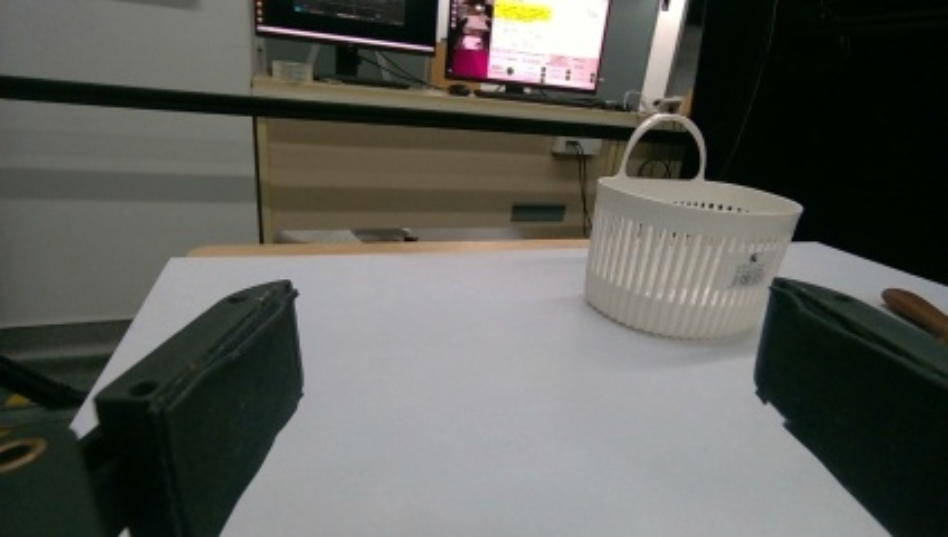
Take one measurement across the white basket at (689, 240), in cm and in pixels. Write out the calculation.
Real size ≈ 13.8 cm
Edge pixels: (597, 200), (776, 265)
Apparent size = sqrt((776 - 597)^2 + (265 - 200)^2) = 190 px
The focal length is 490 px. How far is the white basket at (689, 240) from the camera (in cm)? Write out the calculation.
Distance from the camera = focal length * real size / apparent size = 490 * 13.8 / 190 = 35.6 cm
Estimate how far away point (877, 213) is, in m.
1.293
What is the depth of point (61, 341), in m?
1.318
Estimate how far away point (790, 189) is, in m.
1.518
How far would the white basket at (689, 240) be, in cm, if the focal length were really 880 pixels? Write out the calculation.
Distance from the camera = focal length * real size / apparent size = 880 * 13.8 / 190 = 63.9 cm
